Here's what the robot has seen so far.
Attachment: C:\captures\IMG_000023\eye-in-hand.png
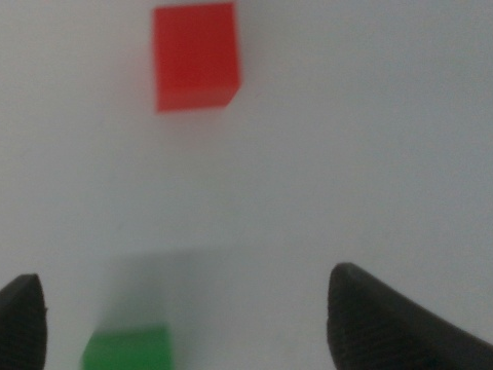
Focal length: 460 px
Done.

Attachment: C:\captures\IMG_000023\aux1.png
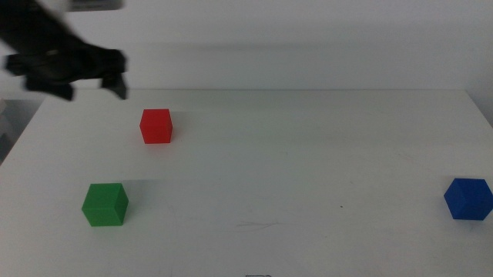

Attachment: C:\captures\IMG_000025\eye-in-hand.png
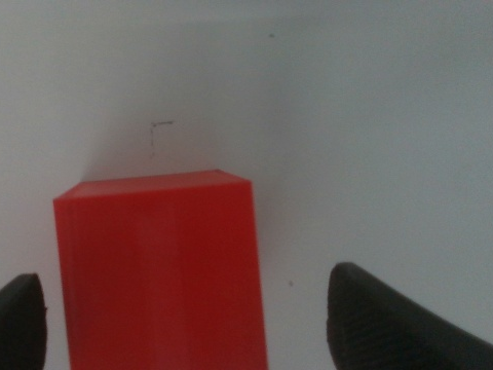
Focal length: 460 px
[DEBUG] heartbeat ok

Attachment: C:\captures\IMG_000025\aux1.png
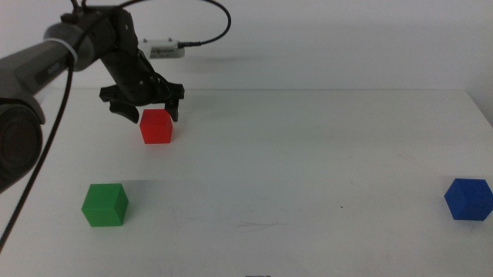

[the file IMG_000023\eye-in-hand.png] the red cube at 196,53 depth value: 271 mm
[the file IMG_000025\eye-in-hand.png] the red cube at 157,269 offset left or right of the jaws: left 9 mm
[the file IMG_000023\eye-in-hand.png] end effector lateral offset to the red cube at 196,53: right 8 mm
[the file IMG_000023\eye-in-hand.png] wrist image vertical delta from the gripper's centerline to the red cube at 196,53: up 42 mm
